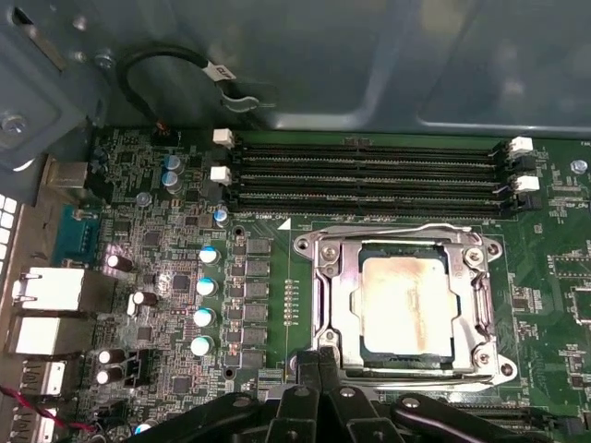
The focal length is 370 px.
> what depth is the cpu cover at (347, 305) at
0.167 metres
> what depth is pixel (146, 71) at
0.154 metres
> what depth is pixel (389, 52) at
0.144 metres
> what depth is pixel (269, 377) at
0.164 metres
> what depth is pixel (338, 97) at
0.176 metres
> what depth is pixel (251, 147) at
0.190 metres
